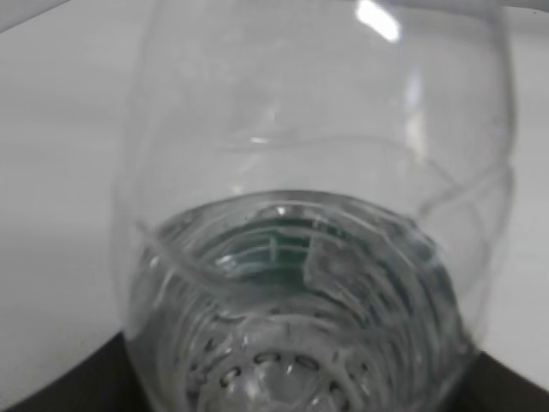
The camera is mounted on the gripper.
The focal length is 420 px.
Estimate the distance between the camera and the bottle seen at (317, 233). Answer: 7.5 in
Checking: how far is the bottle seen at (317, 233) from the surface at (182, 169)? Answer: 4.3 in
Give me the depth of the surface at (454, 309). Answer: 7.3 in
Would you say the surface at (187, 109) is behind the surface at (547, 289), depth-wise, from the camera's view? Answer: yep
Pick the nearer of the surface at (400, 331) and the surface at (182, 169). Answer: the surface at (400, 331)
Estimate how far from the lens the surface at (311, 107) is. Answer: 12.8 in
